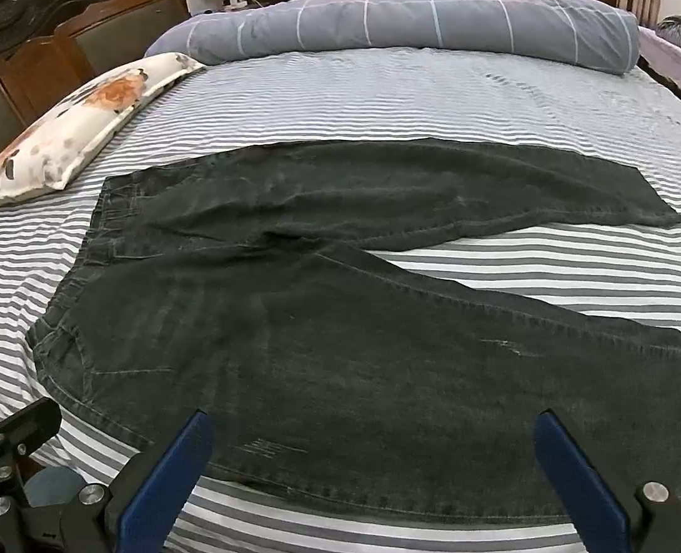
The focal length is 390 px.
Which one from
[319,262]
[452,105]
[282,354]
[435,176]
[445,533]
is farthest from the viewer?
[452,105]

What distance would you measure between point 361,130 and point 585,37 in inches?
31.88

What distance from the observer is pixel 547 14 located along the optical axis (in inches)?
30.56

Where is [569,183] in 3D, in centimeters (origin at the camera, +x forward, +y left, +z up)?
(41.8, -28.7, 12.4)

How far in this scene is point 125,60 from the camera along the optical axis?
3.792 ft

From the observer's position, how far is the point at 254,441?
280 mm

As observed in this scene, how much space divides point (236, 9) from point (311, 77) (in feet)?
4.963

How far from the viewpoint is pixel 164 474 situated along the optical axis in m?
0.078

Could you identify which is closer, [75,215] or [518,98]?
[75,215]

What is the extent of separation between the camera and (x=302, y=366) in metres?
0.314

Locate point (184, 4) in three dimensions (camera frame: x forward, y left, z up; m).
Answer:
(1.443, 0.799, 1.353)

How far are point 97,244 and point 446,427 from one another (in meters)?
0.471

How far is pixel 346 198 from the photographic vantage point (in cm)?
44.2

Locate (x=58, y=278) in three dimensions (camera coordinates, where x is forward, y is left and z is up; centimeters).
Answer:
(43.2, 39.5, 0.4)

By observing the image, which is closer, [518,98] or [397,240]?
[397,240]

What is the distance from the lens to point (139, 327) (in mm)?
352

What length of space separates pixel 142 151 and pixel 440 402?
0.673 m

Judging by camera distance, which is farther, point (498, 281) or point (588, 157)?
point (588, 157)

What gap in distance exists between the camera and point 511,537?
0.213 m

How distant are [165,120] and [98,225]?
373 mm

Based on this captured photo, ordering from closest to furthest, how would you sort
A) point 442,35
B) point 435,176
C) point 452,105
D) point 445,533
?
point 445,533 < point 435,176 < point 452,105 < point 442,35

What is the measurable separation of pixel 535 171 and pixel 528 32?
27.85 inches

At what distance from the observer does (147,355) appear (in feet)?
1.088
